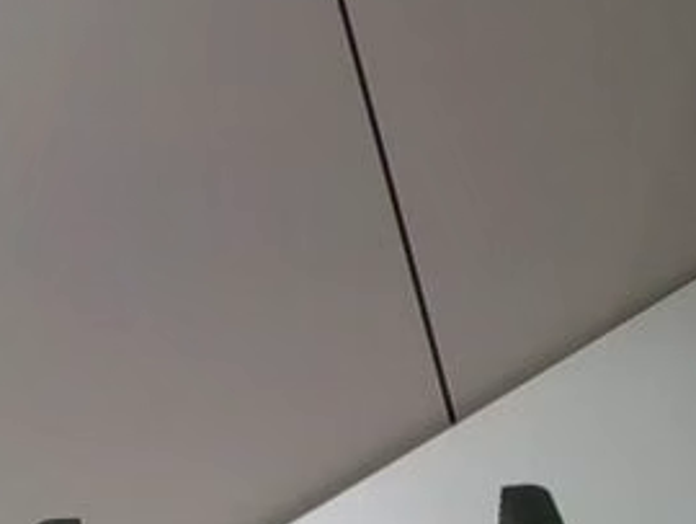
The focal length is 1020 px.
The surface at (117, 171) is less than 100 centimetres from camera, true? yes
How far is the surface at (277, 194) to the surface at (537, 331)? Straight-line distance, the surface at (277, 194) to the surface at (537, 331): 21.2 centimetres.
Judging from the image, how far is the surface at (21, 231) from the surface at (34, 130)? Taking depth into account, the surface at (21, 231) and the surface at (34, 130) are 4.7 centimetres apart.
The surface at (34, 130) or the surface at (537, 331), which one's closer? When the surface at (537, 331) and the surface at (34, 130) are compared by distance to the camera, the closer is the surface at (34, 130).
